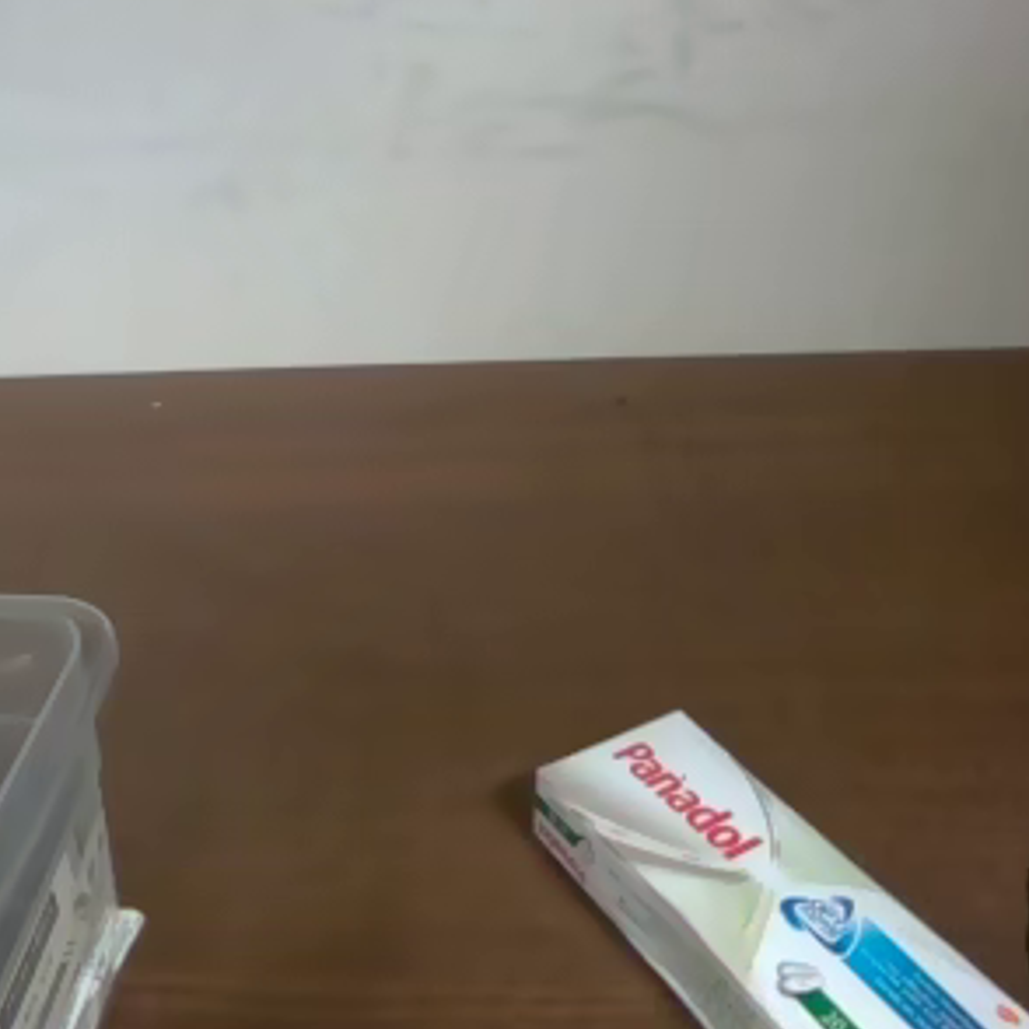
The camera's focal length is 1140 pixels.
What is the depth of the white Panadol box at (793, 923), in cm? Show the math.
Physical size ≈ 5.2 cm
Edge pixels: (704, 1027), (848, 860)
Size in pixels = √((848 − 704)² + (1027 − 860)²) = 221 px
Depth = focal length × physical size / size in pixels = 1140 × 5.2 / 221 = 26.8 cm
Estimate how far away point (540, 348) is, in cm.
62.5
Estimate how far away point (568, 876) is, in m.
0.312
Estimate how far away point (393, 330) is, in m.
0.620
